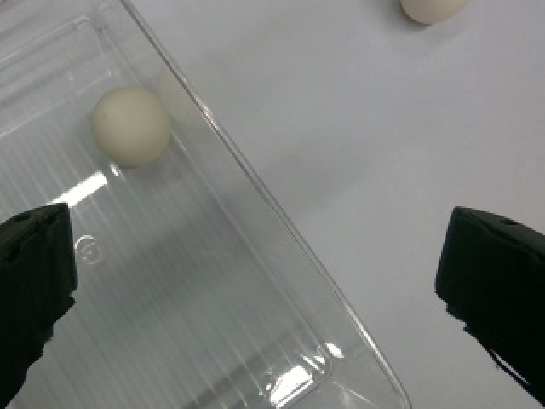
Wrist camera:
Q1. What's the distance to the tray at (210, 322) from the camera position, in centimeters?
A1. 19.9 cm

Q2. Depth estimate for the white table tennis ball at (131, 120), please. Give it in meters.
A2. 0.195 m

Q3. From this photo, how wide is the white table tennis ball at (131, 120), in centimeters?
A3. 4.2 cm

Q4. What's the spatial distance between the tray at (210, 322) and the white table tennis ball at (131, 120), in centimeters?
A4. 11.6 cm

